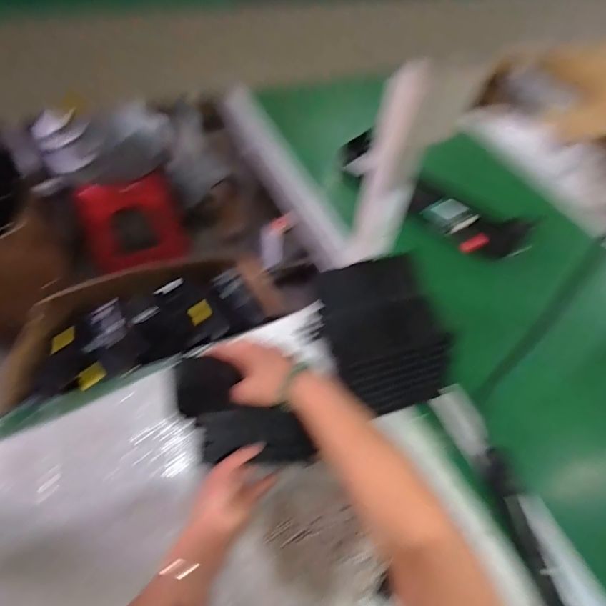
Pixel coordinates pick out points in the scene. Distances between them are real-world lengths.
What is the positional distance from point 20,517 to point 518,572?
24.94 inches

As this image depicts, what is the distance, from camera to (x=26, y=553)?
1.569ft

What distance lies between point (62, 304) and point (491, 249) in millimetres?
1070

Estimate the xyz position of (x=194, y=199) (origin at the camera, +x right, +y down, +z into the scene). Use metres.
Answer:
(-0.508, -0.481, 1.853)

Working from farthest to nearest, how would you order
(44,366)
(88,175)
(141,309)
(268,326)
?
(88,175) → (141,309) → (44,366) → (268,326)

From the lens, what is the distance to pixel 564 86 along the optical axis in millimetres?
2262

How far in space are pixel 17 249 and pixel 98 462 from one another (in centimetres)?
114.1

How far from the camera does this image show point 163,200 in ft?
6.075

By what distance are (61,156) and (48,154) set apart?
3.4 cm

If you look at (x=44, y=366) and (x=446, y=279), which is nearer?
(x=446, y=279)

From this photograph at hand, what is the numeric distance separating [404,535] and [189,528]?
234 millimetres

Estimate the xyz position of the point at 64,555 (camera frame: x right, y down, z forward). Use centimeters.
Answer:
(-29.0, 30.8, 48.5)

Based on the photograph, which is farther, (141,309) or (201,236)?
(201,236)

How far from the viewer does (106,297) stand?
110.3 centimetres

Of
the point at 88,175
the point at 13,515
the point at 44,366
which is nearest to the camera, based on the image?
the point at 13,515

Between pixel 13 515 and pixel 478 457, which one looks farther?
pixel 478 457

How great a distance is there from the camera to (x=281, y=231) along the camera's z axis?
167.6 cm

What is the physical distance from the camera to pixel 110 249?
64.69 inches

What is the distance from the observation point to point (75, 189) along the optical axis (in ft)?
4.527

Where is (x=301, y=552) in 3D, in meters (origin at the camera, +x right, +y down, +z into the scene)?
(-0.001, 0.312, 0.497)

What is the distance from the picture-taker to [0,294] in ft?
4.797

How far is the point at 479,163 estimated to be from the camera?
94.4 centimetres

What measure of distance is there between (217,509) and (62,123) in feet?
3.852
